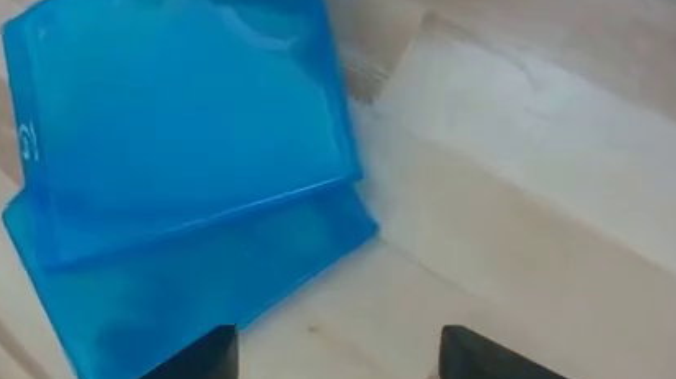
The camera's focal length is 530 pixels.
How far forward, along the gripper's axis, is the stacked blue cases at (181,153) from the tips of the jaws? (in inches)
6in.
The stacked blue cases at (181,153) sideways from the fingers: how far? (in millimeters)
Left: 58mm.
